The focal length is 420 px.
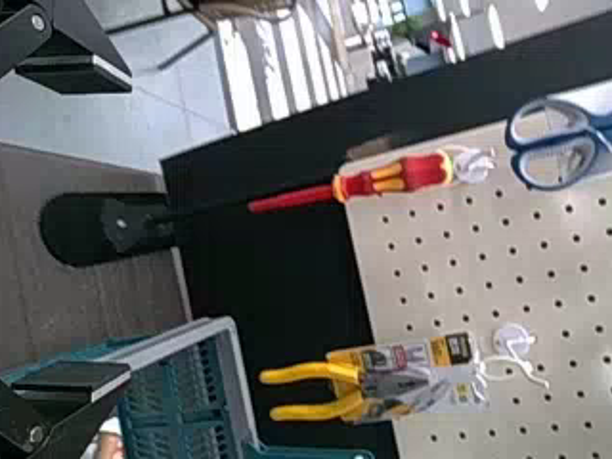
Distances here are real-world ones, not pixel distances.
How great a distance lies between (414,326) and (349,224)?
0.420 ft

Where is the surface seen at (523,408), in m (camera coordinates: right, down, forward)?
(0.214, 0.176, 0.396)

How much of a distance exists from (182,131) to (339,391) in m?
1.997

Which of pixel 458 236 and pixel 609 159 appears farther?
pixel 458 236

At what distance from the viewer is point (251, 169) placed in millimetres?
553

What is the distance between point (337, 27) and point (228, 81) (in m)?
2.415

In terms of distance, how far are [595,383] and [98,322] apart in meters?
0.499

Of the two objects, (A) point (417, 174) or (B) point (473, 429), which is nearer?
(A) point (417, 174)

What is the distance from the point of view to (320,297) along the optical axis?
514 mm

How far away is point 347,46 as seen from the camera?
4.614m

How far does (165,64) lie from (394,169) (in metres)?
2.110

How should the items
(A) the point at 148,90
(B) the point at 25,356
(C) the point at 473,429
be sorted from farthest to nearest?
(A) the point at 148,90 > (C) the point at 473,429 > (B) the point at 25,356

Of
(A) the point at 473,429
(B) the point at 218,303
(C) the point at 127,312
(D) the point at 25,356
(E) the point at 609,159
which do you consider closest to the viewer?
(E) the point at 609,159

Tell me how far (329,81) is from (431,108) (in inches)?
167.09

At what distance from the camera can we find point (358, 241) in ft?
1.478

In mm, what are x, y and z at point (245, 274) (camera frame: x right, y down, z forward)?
(-79, 60, 553)

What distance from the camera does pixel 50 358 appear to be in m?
0.387

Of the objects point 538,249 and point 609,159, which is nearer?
point 609,159

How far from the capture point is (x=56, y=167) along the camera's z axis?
0.444m

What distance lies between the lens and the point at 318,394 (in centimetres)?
52.5

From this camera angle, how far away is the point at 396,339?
435mm

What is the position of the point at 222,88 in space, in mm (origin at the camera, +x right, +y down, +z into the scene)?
(-537, -914, 2701)

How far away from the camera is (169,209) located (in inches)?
23.35
